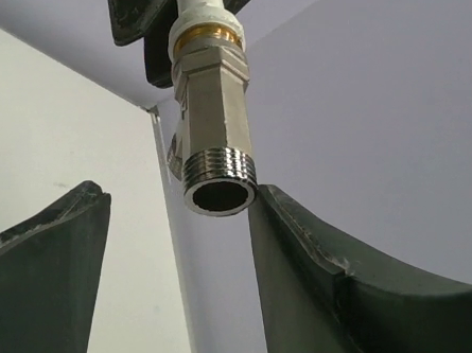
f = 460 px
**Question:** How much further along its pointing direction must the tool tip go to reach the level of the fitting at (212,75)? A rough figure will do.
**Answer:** Around 3 cm to go.

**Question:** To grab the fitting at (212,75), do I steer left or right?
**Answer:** Easy: right.

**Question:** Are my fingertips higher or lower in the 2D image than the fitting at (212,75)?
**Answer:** The fingertips are lower in the 2D image.

